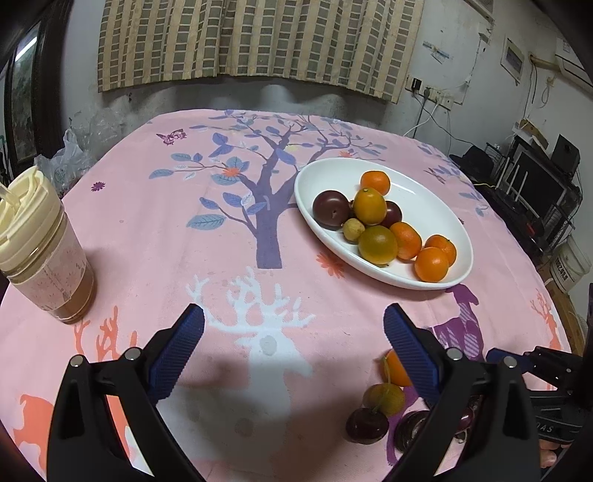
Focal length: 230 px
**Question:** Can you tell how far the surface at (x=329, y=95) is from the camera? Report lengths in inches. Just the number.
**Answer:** 34.8

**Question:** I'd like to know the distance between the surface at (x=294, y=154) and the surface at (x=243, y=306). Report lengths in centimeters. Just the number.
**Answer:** 29.4

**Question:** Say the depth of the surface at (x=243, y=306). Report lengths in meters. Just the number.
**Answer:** 0.180

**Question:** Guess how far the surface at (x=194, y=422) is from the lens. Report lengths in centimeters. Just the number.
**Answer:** 10.7

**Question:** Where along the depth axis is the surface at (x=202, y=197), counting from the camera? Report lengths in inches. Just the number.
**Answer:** 10.6

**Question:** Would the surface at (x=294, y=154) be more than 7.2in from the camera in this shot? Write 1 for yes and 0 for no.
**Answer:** 1

